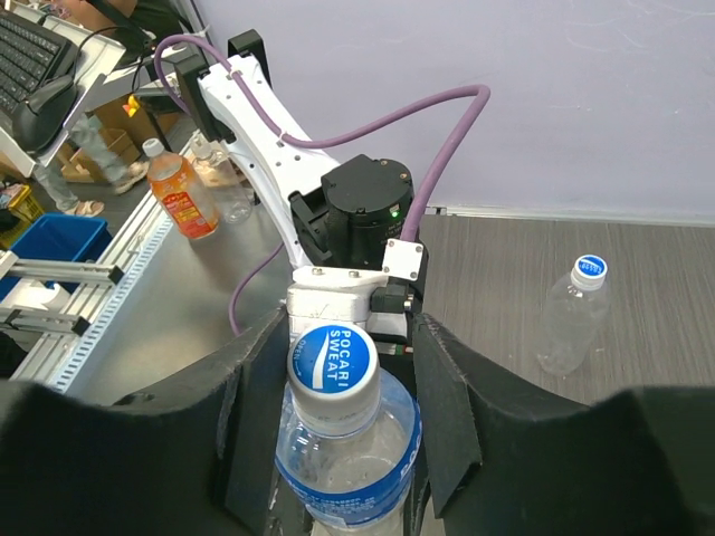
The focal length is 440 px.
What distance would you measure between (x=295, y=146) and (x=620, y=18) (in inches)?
18.56

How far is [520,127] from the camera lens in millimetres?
710

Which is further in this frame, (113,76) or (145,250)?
(145,250)

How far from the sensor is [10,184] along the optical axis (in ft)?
7.378

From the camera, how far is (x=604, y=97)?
0.638 metres

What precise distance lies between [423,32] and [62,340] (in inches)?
31.33

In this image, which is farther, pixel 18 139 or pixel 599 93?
pixel 599 93

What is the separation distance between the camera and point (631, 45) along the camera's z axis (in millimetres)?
576

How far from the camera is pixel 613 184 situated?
747mm

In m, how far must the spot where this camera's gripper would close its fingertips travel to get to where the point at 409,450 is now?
0.062

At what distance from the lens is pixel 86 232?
1583mm

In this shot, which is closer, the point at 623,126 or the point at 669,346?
the point at 669,346

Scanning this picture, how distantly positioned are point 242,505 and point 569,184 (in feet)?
2.664

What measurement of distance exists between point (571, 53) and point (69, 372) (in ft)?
3.024

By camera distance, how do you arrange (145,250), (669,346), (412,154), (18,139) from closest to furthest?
(18,139) < (669,346) < (412,154) < (145,250)

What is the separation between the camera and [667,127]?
64.8cm

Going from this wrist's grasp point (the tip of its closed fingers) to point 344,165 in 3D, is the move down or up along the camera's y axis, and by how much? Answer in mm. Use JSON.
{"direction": "up", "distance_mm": 88}

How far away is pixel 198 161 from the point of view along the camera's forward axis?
77.7 cm

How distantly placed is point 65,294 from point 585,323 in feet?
2.960

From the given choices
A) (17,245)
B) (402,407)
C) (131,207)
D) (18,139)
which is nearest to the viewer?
(402,407)

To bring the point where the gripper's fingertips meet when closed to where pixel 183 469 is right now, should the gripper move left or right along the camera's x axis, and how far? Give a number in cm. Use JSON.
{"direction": "left", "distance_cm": 2.1}

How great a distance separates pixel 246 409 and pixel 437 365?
4.5 centimetres

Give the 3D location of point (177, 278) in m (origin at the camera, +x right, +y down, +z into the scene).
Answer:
(-0.343, 0.021, 0.820)

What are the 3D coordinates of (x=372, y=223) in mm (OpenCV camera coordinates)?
(8, -27, 274)

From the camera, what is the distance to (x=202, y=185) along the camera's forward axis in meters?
0.819

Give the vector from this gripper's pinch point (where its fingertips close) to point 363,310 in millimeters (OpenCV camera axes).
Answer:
(5, 3, 66)

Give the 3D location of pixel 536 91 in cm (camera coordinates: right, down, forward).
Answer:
(26.8, -26.6, 65.5)
